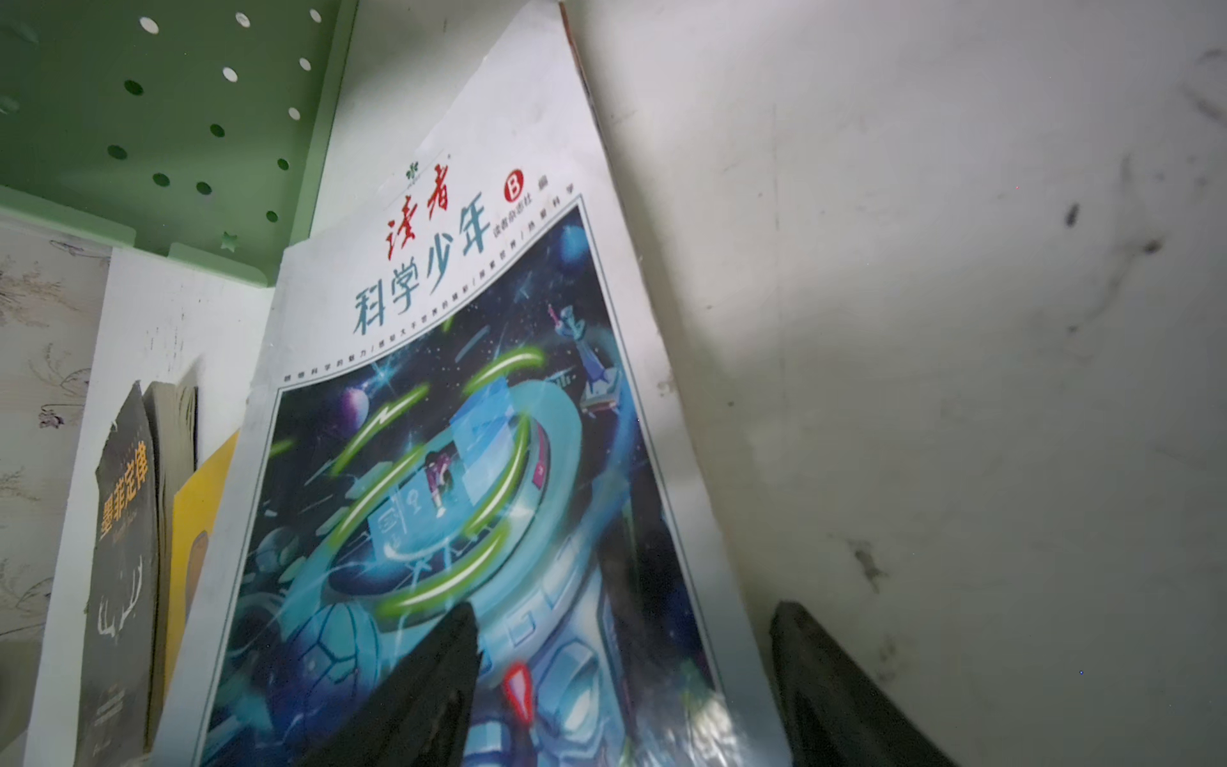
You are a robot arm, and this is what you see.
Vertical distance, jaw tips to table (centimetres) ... 1.6
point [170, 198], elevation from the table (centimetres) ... 3.9
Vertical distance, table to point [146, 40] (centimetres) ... 5.8
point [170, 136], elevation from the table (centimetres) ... 4.3
